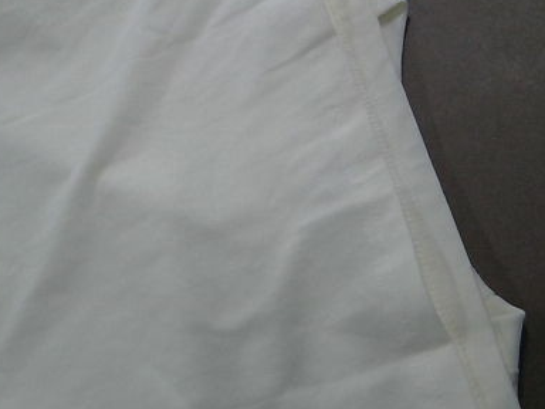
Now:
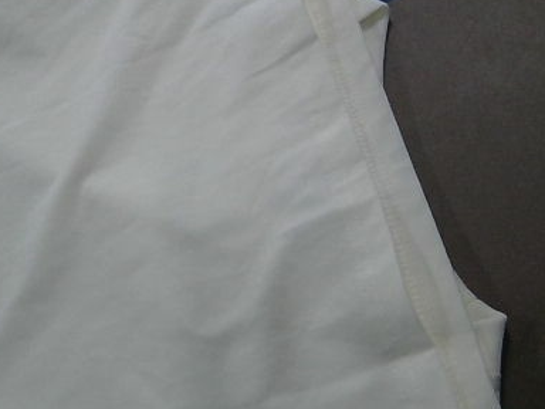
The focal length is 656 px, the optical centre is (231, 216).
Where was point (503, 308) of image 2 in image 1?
[521, 305]
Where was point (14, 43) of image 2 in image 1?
[30, 36]
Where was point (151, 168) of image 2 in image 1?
[167, 162]
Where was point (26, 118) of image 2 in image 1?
[42, 111]
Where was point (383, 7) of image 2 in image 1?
[402, 3]
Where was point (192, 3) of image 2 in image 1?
out of view
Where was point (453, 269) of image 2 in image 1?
[471, 264]
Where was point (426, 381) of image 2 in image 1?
[444, 376]
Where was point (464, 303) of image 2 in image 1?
[483, 298]
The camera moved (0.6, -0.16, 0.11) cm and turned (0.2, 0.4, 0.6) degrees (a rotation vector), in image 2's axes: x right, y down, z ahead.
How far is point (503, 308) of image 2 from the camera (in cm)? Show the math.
In image 1: (521, 305)
Lens distortion: small
Without the rotation = (521, 305) rotated by (-0.2, -0.4, -0.6) degrees = (517, 304)
Disparity in x = 517 - 503 = 14 px
Pixels from centre = 517 - 231 = 286 px
Depth = (focal length * move right - pixels from centre * move ahead) / disparity = (656 * 0.6 - 286 * 0.11) / 14 = (393.6 - 31.46) / 14 = 362.14 / 14 = 25.9 cm
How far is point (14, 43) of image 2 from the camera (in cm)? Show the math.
In image 1: (30, 36)
Lens distortion: small
Without the rotation = (30, 36) rotated by (-0.2, -0.4, -0.6) degrees = (23, 40)
Disparity in x = 23 - 14 = 9 px, too small to triangulate
Estimated depth ~ 45.7 cm
